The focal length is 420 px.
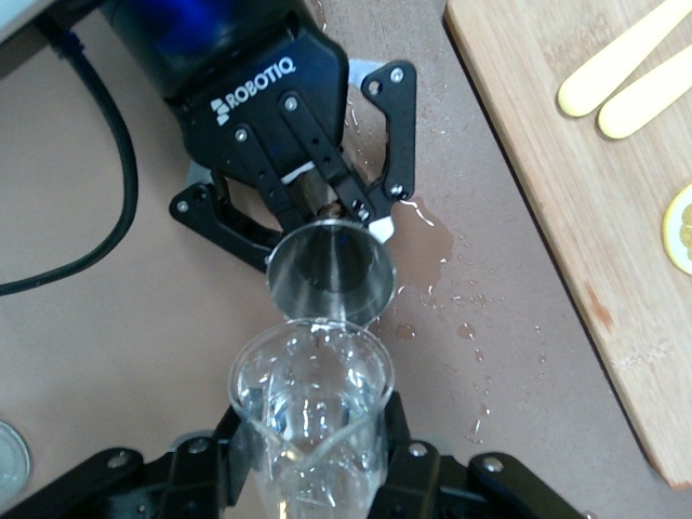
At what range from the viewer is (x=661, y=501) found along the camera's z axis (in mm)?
280

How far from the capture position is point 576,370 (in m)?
0.272

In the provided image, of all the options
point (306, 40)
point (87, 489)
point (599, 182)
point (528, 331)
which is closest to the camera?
point (87, 489)

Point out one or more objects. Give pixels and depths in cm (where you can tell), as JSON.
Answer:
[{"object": "clear glass beaker", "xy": [313, 416]}, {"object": "conical metal cup", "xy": [331, 283], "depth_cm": 18.1}]

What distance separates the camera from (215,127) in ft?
0.501

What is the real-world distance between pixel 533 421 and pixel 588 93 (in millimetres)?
206

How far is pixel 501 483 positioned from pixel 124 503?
0.091 metres

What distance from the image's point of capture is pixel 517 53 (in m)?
0.230

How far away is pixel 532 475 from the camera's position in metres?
0.104

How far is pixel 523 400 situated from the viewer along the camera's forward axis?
0.278m

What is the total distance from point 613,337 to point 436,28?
0.214m

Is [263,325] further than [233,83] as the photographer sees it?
Yes

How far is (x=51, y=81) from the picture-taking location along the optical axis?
27.7cm

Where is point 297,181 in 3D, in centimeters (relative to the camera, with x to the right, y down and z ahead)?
(-2.0, -3.1, 16.2)

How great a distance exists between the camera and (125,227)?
0.287 m

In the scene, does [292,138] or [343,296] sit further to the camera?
[343,296]

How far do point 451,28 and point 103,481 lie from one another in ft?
0.864

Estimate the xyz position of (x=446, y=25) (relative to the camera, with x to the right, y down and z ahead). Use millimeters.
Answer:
(58, -140, 247)
